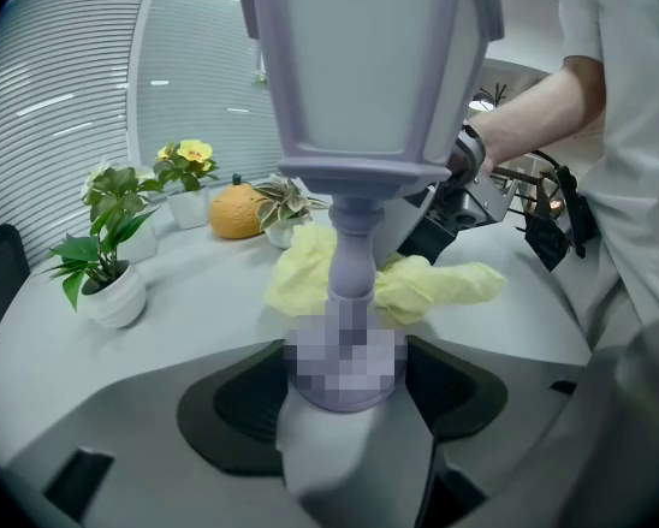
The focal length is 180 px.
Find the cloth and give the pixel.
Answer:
(443,286)

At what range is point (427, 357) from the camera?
0.069 m

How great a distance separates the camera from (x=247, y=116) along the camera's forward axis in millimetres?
645

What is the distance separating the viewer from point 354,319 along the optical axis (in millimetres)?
78

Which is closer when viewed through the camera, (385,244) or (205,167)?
(385,244)

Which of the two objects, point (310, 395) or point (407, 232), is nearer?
point (310, 395)

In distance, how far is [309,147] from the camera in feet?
0.117

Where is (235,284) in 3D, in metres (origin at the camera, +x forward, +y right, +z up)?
(0.174, -0.095, -0.021)

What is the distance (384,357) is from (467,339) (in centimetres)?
8.6

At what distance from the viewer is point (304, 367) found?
83 millimetres

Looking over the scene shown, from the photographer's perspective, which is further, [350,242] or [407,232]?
[407,232]

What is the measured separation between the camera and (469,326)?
12.3 centimetres

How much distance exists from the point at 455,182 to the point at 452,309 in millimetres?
113

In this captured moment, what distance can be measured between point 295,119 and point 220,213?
252 mm

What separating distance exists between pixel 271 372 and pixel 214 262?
0.181 metres

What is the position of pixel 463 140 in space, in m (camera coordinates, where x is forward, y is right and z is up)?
(0.089, 0.092, 0.086)

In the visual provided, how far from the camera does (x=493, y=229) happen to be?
1.005 ft

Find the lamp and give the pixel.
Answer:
[367,60]

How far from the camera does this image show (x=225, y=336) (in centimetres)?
12.5
